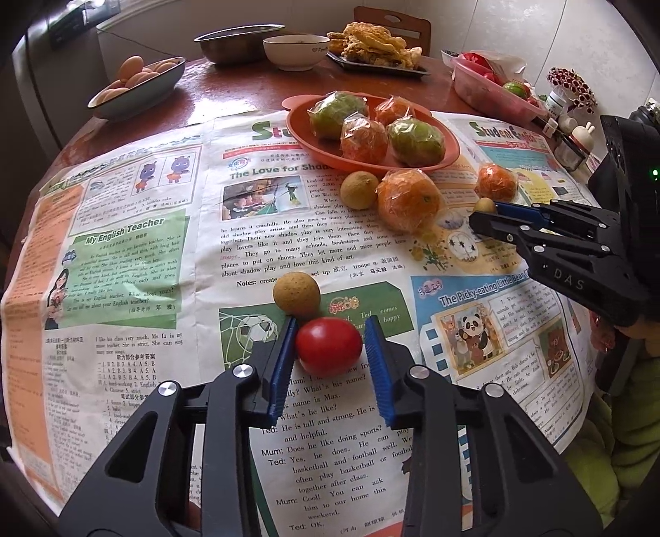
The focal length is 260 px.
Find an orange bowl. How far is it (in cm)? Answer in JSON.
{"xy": [299, 124], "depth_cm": 19.5}
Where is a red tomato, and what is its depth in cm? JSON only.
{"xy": [328, 343], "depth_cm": 10.3}
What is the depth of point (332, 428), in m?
0.10
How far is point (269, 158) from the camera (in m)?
0.19
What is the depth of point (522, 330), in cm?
13.7
